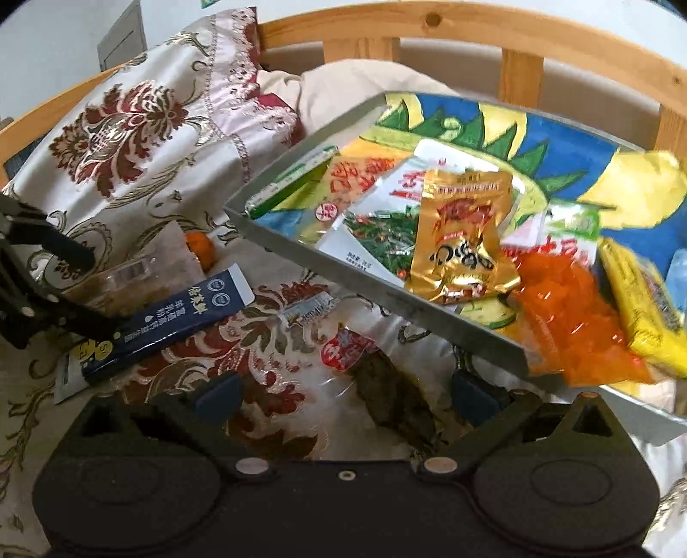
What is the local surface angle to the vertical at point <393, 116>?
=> 57°.
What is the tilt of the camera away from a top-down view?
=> 49°.
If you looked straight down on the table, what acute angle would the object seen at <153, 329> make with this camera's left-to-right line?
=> 33°.
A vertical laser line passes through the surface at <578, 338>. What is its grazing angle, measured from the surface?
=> 74°.
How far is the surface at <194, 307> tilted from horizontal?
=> 8°.
